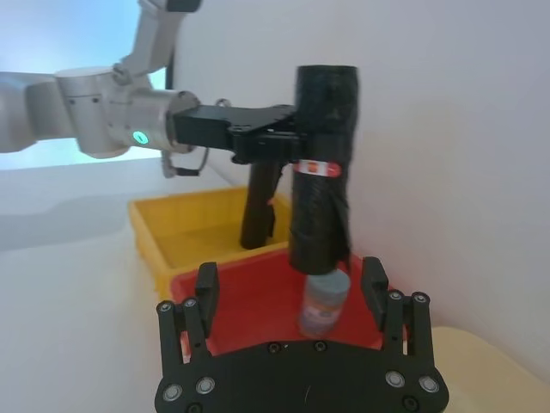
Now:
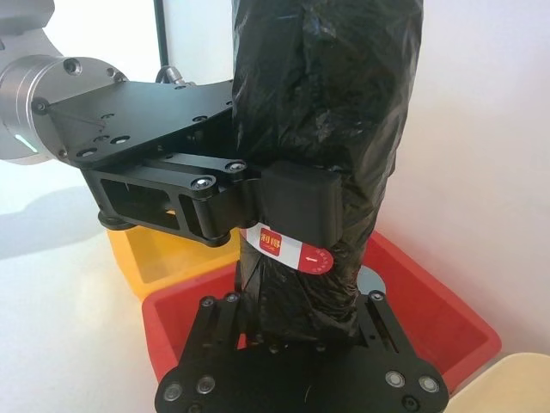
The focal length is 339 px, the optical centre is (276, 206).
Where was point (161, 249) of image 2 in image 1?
[171, 252]
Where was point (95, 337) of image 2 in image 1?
[120, 313]
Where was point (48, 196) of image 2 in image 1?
[71, 204]
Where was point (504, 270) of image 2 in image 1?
[435, 275]
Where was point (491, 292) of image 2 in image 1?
[427, 293]
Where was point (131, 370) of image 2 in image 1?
[150, 338]
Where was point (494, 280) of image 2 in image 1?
[428, 283]
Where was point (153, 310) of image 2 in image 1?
[180, 285]
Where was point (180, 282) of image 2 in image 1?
[198, 268]
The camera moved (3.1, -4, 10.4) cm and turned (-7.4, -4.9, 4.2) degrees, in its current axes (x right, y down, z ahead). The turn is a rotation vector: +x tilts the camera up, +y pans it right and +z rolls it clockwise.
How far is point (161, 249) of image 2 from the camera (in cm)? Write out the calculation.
Same point in image 1: (171, 252)
Lens distortion: small
With the camera's turn undone = (171, 252) rotated by (7.4, 4.9, -4.2) degrees = (205, 214)
Disparity in x = 205 − 161 = 44 px
Pixels from centre = 205 − 276 = -71 px
Depth = (focal length × move right − pixels from centre × move ahead) / disparity = (339 × 3.1 − (-71) × 10.4) / 44 = (1050.9 − (-738.4)) / 44 = 1789.3 / 44 = 40.7 cm
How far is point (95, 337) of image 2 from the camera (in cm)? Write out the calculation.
Same point in image 1: (120, 313)
Lens distortion: small
With the camera's turn undone = (120, 313) rotated by (7.4, 4.9, -4.2) degrees = (164, 273)
Disparity in x = 164 − 95 = 69 px
Pixels from centre = 164 − 276 = -112 px
Depth = (focal length × move right − pixels from centre × move ahead) / disparity = (339 × 3.1 − (-112) × 10.4) / 69 = (1050.9 − (-1164.8)) / 69 = 2215.7 / 69 = 32.1 cm
